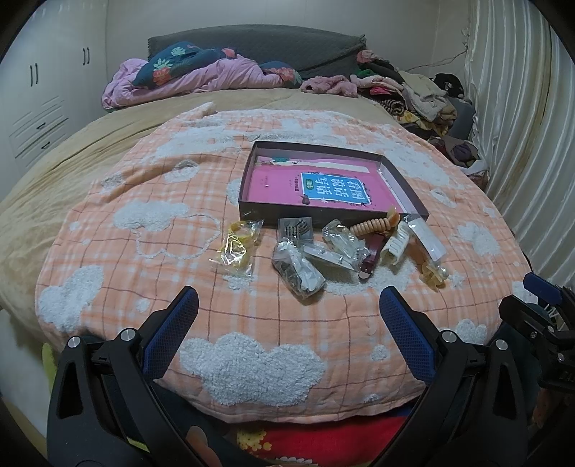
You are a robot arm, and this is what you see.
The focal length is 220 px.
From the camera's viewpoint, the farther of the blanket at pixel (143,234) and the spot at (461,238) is the spot at (461,238).
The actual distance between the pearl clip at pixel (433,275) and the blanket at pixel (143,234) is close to 42.3 cm.
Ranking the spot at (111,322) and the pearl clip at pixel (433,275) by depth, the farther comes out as the pearl clip at pixel (433,275).
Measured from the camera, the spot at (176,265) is 25.1 cm away.
